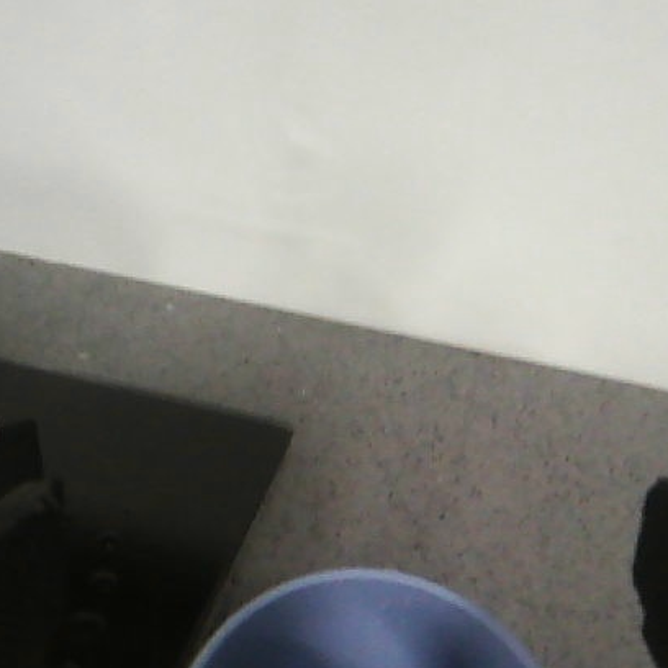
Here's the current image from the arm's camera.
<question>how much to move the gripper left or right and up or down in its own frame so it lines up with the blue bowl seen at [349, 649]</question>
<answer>0.4 centimeters to the left and 8.1 centimeters down</answer>
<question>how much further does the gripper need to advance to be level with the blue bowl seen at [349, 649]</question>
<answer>Roughly 6.6 centimeters</answer>
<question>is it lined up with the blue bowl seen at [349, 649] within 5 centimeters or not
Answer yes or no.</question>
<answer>No</answer>
